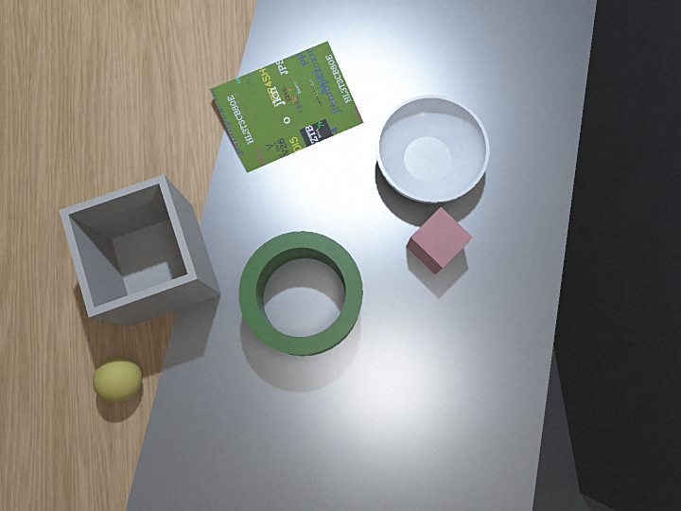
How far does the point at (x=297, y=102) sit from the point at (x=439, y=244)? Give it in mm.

199

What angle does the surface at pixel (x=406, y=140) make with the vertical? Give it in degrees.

64

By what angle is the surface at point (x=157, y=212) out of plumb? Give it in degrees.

0

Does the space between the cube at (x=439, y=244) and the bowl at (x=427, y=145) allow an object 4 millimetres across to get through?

yep

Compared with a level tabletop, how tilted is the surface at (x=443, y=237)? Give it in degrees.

0

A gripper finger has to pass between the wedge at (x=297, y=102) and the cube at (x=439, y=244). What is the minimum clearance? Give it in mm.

117

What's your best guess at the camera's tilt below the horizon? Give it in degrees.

78

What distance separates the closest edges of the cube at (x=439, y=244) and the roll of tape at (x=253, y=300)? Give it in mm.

54

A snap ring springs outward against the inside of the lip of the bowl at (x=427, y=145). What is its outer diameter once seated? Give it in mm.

98

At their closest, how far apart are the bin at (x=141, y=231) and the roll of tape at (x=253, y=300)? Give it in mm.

25

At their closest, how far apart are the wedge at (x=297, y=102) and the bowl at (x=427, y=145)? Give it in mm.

30

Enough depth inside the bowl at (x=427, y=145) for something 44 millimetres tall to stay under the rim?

nope

